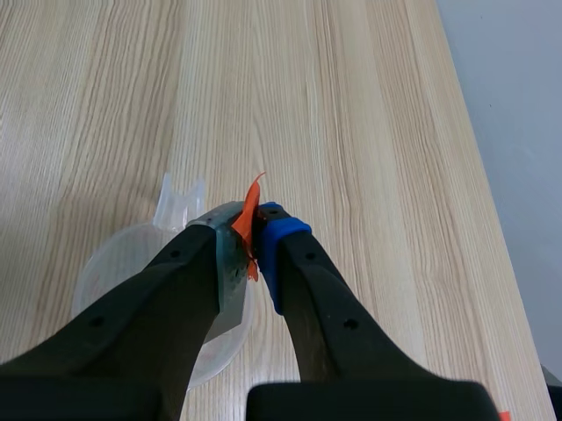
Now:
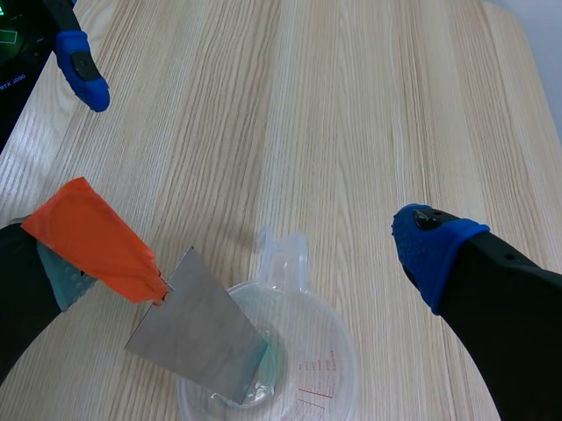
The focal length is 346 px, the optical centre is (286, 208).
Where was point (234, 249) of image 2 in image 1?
[147, 207]
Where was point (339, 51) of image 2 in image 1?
[251, 13]
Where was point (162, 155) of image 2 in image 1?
[67, 118]
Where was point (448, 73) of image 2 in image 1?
[360, 34]
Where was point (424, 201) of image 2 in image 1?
[337, 151]
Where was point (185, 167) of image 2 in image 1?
[93, 129]
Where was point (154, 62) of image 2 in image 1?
[52, 24]
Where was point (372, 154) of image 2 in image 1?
[286, 111]
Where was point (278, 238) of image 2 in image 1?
[193, 192]
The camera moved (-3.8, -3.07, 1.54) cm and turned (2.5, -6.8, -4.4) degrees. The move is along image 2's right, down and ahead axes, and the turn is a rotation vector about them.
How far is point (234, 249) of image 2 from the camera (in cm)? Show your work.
Same point in image 1: (147, 207)
Lens distortion: small
Without the rotation = (147, 207) rotated by (-2.5, 6.8, 4.4) degrees = (193, 213)
Shift in x = 193 - 234 = -41 px
Pixels from centre = 193 - 286 = -93 px
Depth = (focal length · move right - pixels from centre · move ahead) / shift = (346 · (-3.8) - (-93) · 1.54) / (-41) = (-1314.8 - (-143.22)) / (-41) = -1171.58 / (-41) = 28.6 cm
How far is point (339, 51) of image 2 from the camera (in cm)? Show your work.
Same point in image 1: (251, 13)
Lens distortion: small
Without the rotation = (251, 13) rotated by (-2.5, 6.8, 4.4) degrees = (307, 32)
Shift in x = 307 - 339 = -32 px
Pixels from centre = 307 - 286 = 21 px
Depth = (focal length · move right - pixels from centre · move ahead) / shift = (346 · (-3.8) - 21 · 1.54) / (-32) = (-1314.8 - 32.34) / (-32) = -1347.14 / (-32) = 42.1 cm
